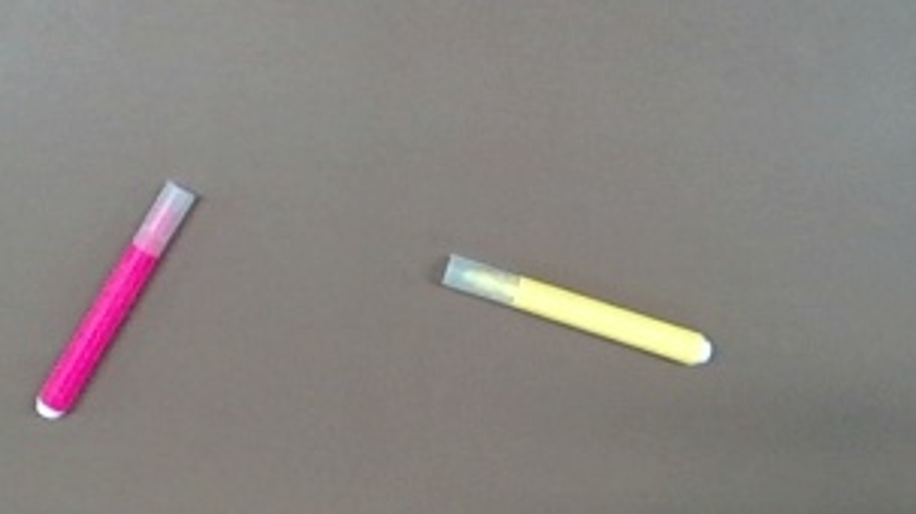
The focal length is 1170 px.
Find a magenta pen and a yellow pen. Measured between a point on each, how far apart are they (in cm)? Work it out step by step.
Magenta pen: pixel (170, 210), depth: about 57.1 cm
Yellow pen: pixel (467, 273), depth: about 57.1 cm
Difference across the image: about 14.7 cm
Depth difference = 57.1 - 57.1 = 0.0 cm
Total distance = sqrt(difference across the image^2 + depth difference^2) = sqrt(14.7^2 + 0.0^2) = 14.7 cm
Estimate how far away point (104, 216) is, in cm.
58.2
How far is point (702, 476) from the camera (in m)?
0.57
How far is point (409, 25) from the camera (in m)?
0.57
